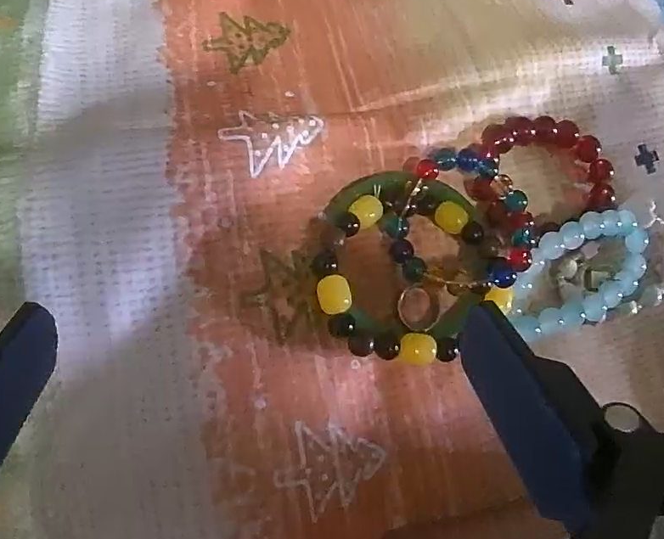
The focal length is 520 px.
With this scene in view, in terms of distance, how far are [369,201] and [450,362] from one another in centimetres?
7.3

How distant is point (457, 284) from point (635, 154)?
0.127 metres

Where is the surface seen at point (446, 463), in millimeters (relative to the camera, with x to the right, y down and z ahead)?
(46, 77, 193)

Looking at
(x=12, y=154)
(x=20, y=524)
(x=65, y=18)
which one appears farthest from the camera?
(x=65, y=18)

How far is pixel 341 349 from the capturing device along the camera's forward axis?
199mm

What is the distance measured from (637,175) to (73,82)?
0.284 metres

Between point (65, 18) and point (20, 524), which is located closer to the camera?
point (20, 524)

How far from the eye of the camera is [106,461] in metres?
0.171

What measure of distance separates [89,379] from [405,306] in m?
0.124

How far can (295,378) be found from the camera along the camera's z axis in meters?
0.192

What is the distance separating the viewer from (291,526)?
0.574 ft

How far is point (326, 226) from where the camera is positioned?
205 millimetres

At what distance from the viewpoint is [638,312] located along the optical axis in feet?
0.703

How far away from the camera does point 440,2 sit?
0.804 ft

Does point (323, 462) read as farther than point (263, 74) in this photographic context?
No

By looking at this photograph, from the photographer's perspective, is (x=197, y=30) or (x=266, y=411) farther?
(x=197, y=30)

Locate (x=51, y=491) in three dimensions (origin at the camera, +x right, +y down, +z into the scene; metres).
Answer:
(-0.100, 0.089, 0.164)

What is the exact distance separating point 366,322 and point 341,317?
0.034 feet

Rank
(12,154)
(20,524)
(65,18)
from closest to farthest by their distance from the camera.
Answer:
(20,524) < (12,154) < (65,18)

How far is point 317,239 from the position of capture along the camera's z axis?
0.206 meters

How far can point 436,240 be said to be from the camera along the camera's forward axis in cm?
21.5

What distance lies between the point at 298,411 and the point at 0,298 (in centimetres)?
12.6

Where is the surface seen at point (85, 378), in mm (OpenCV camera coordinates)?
(-90, 45, 178)
